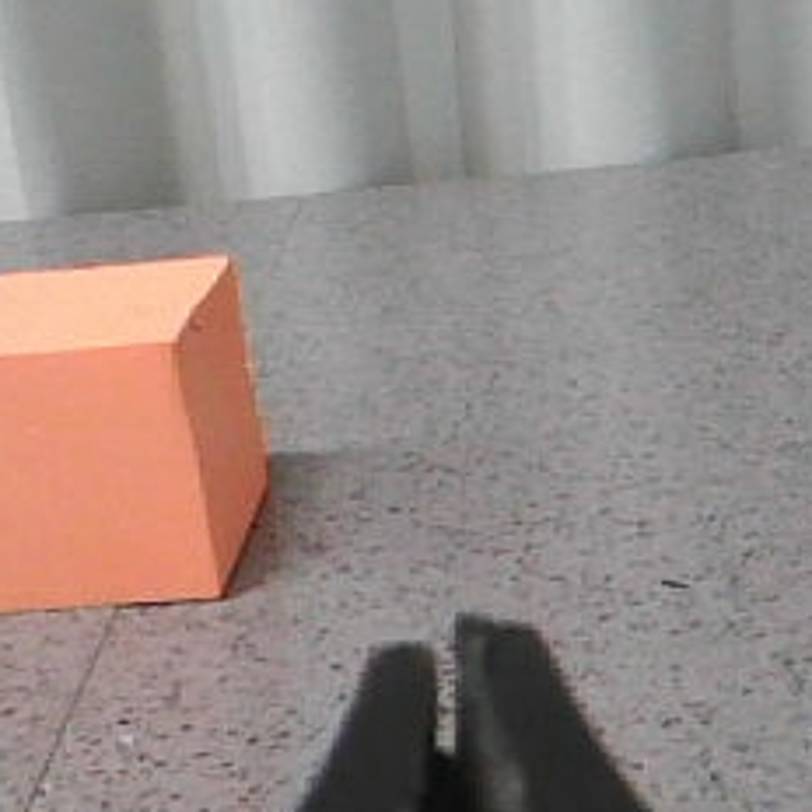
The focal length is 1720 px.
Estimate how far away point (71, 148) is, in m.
0.720
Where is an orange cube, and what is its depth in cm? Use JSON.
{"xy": [89, 432], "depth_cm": 37.3}
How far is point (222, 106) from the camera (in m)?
0.720
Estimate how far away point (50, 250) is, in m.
0.675
